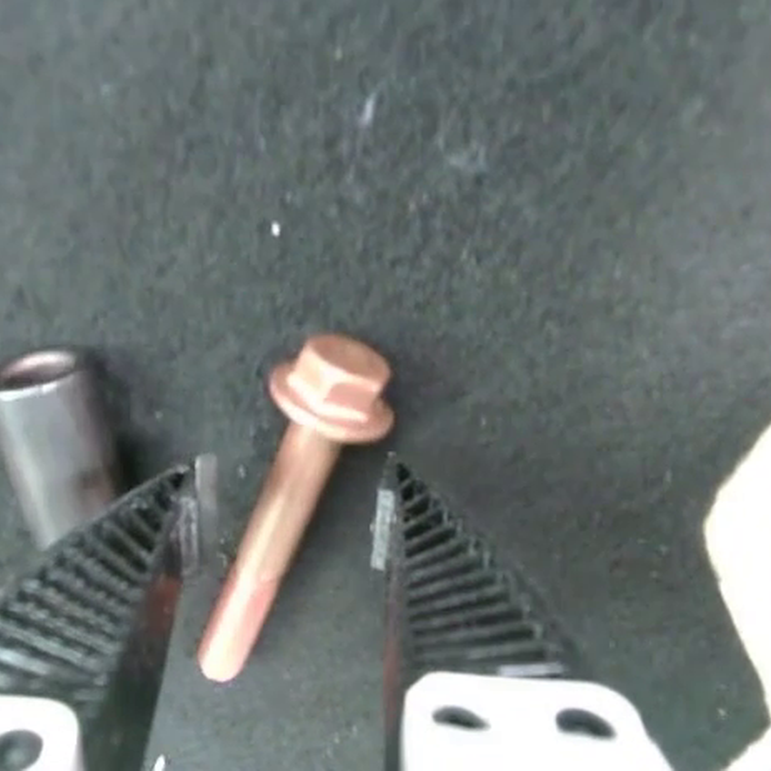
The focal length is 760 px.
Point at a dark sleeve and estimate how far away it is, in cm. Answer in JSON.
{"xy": [54, 445], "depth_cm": 12.6}
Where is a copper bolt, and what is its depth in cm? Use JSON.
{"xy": [295, 522], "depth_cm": 13.2}
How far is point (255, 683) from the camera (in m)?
0.15
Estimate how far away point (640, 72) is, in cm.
10.8
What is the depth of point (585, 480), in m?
0.14
